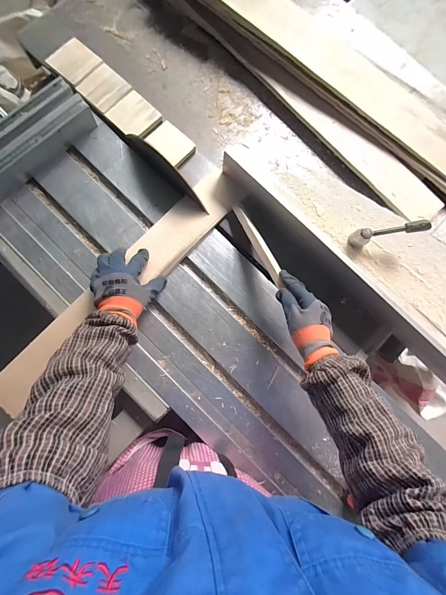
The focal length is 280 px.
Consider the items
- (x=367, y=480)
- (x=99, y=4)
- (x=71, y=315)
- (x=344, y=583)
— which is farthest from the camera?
(x=99, y=4)

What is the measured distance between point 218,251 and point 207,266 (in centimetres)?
4.2

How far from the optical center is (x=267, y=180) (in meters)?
0.565

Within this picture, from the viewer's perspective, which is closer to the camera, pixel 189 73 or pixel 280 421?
pixel 280 421

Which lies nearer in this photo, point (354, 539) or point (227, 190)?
point (354, 539)

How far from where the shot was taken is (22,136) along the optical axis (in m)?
0.555

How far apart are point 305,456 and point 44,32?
108.2 cm

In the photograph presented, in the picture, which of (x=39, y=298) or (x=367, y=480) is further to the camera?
(x=39, y=298)

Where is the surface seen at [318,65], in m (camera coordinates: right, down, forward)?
(0.204, -0.496, 0.608)

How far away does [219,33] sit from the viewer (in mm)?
649

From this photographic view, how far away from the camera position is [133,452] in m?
0.538

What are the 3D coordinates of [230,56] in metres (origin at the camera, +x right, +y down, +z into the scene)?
(0.017, -0.559, 0.658)

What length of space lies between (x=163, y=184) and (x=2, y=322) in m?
1.065

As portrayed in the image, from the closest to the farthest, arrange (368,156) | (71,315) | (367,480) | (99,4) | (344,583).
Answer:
(344,583), (367,480), (71,315), (368,156), (99,4)

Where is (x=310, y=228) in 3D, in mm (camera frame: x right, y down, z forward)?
(165, -130, 534)

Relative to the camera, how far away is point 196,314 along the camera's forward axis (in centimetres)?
56.7

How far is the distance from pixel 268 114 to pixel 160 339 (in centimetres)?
55.8

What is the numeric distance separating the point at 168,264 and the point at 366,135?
1.688ft

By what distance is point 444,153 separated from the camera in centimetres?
59.7

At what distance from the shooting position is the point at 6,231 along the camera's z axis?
1.878ft

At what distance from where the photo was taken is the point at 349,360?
41.0 centimetres

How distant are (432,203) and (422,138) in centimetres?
13.7

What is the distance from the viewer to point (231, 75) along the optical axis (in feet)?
2.165
